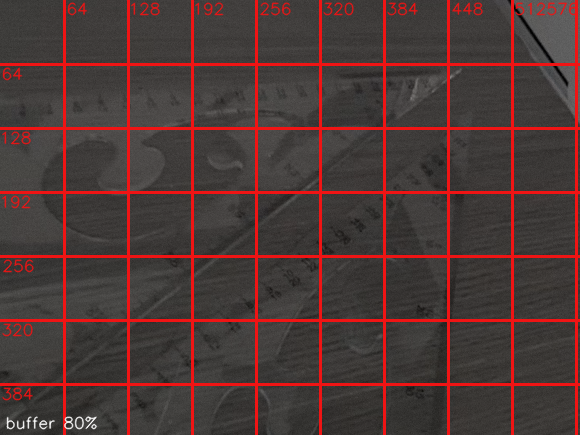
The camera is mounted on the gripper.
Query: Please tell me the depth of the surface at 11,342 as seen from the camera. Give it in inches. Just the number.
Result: 7.8
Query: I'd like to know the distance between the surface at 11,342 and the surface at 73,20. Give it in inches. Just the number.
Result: 6.6
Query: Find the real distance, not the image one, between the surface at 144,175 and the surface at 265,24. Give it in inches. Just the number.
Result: 4.9
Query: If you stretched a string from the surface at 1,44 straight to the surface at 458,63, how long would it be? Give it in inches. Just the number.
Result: 9.1
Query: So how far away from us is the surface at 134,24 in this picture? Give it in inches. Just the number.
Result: 12.4
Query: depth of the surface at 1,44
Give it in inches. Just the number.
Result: 11.4
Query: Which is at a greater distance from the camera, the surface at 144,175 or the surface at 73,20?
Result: surface at 73,20
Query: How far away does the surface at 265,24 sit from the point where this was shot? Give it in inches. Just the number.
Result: 13.2
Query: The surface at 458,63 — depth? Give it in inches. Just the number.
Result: 13.7
